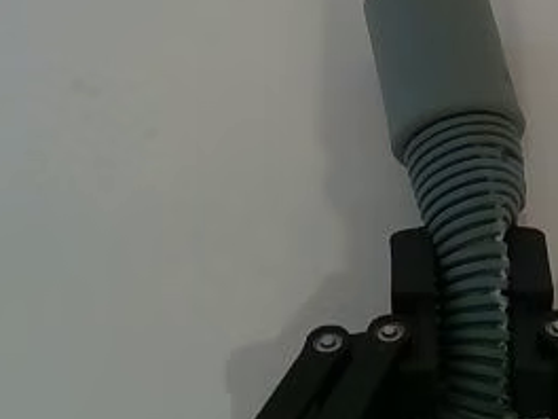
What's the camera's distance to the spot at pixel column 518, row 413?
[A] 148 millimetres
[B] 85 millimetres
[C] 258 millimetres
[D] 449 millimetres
[A]

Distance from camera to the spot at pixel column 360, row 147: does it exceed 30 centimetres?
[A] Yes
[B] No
[B]

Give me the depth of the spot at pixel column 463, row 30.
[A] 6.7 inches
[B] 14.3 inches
[A]

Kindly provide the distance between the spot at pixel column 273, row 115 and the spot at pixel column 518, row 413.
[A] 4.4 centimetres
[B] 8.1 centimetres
[B]

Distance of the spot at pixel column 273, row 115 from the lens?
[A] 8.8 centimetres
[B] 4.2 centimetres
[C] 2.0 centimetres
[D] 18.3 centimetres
[D]

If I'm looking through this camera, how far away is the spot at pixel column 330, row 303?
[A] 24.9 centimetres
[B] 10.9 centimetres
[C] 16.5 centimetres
[C]

